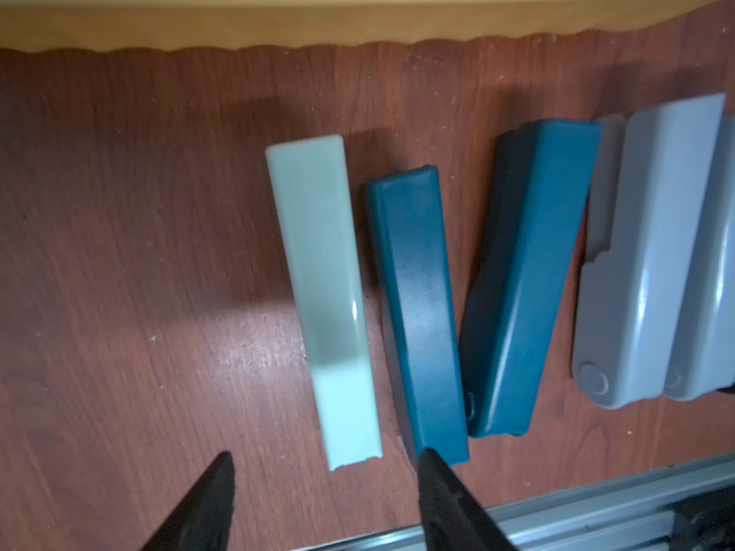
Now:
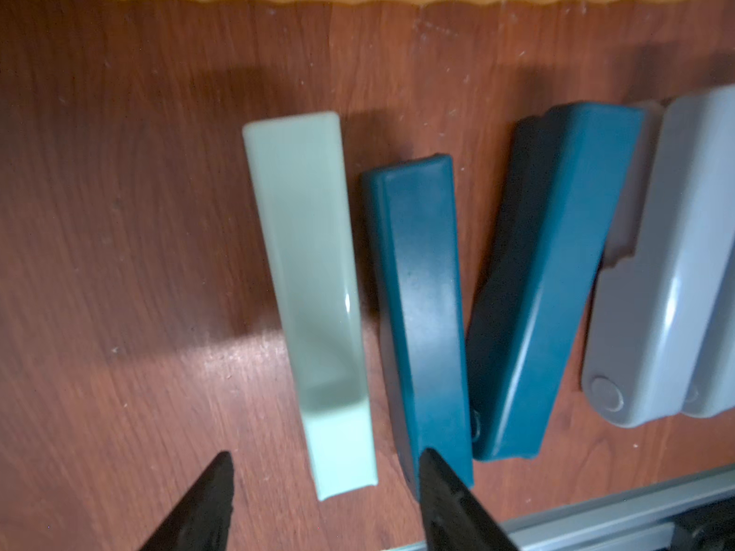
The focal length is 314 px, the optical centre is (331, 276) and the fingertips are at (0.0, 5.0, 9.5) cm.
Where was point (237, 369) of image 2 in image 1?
[257, 355]
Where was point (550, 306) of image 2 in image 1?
[531, 297]
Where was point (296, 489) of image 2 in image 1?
[310, 467]
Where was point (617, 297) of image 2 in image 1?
[599, 288]
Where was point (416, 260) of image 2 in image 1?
[410, 255]
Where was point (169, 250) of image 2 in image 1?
[200, 251]
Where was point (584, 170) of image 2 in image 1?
[553, 177]
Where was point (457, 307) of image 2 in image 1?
[447, 297]
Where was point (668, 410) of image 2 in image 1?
[650, 393]
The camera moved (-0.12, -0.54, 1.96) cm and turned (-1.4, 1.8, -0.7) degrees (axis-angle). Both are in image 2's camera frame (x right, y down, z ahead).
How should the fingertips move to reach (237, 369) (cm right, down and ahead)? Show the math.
Same point in image 1: (257, 355)
Lens distortion: small
Corrected for the turn = (257, 355) rotated by (1.4, -1.8, 0.7) degrees = (246, 347)
Parallax in y = 347 - 369 = -22 px
Pixels from centre = 347 - 276 = 71 px
Depth = (focal length × move down - pixels from centre × move ahead) / parallax = (314 × (-0.54) - 71 × 1.96) / (-22) = (-169.56 - 139.16) / (-22) = -308.72 / (-22) = 14.0 cm
Right of the camera ≈ -4.2 cm
Down from the camera ≈ 3.9 cm
From the fingertips = (right, down, depth) - fingertips = (-4.2, 3.9, 14.0) - (0.0, 5.0, 9.5) = (-4.2, -1.1, 4.5) cm
Between the fingers? no
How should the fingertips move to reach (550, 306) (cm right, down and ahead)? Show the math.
Same point in image 1: (531, 297)
Lens distortion: small
Corrected for the turn = (531, 297) rotated by (1.4, -1.8, 0.7) degrees = (517, 291)
Parallax in x = 517 - 550 = -33 px
Pixels from centre = 517 - 331 = 186 px
Depth = (focal length × move right - pixels from centre × move ahead) / parallax = (314 × (-0.12) - 186 × 1.96) / (-33) = (-37.68 - 364.56) / (-33) = -402.24 / (-33) = 12.2 cm
Right of the camera = (x - centre x) × depth / focal length = (550 - 331) × 12.2 / 314 = 8.5 cm
Down from the camera = (y - centre y) × depth / focal length = (306 - 276) × 12.2 / 314 = 1.2 cm
From the fingertips = (right, down, depth) - fingertips = (8.5, 1.2, 12.2) - (0.0, 5.0, 9.5) = (8.5, -3.8, 2.7) cm
Between the fingers? no
